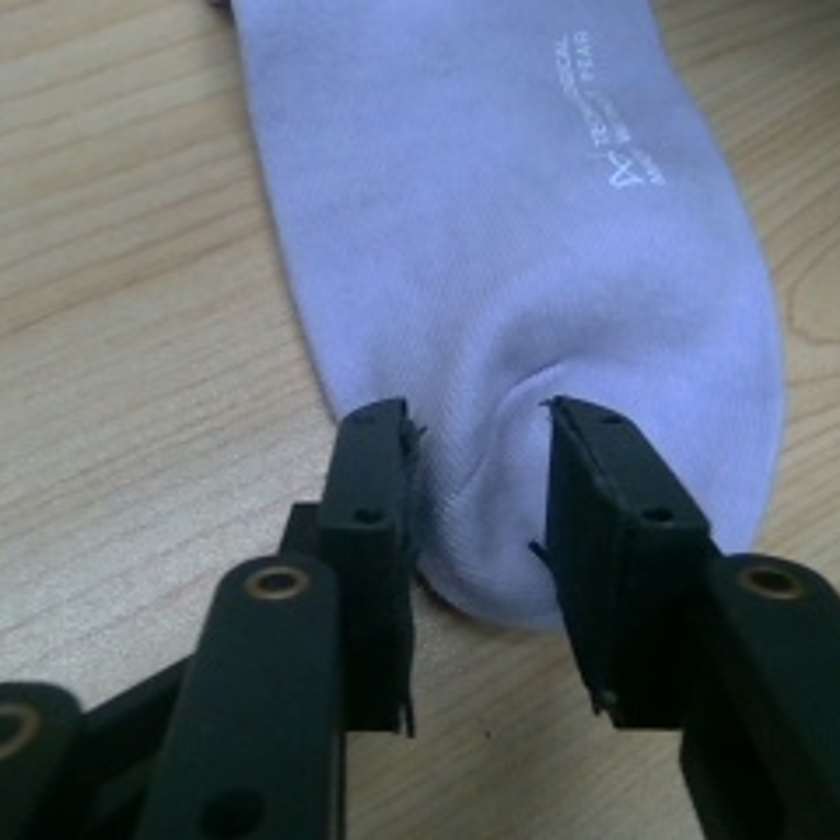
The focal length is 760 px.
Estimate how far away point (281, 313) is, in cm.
12.1
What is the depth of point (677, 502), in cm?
7.2
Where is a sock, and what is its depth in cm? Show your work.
Location: (502, 194)
Edges: (310, 343), (739, 201)
Size in the image = √((739 − 310)² + (343 − 201)²) = 452 px
Actual size ≈ 7.0 cm
Distance from the camera = focal length × actual size / size in the image = 760 × 7.0 / 452 = 11.8 cm
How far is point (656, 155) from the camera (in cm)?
11.9
